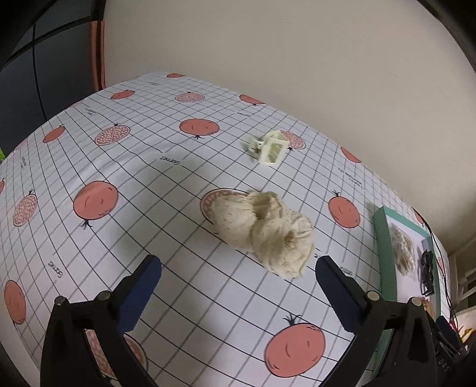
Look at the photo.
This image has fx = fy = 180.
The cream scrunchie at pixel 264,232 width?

6.2 cm

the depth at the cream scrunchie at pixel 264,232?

15.8 cm

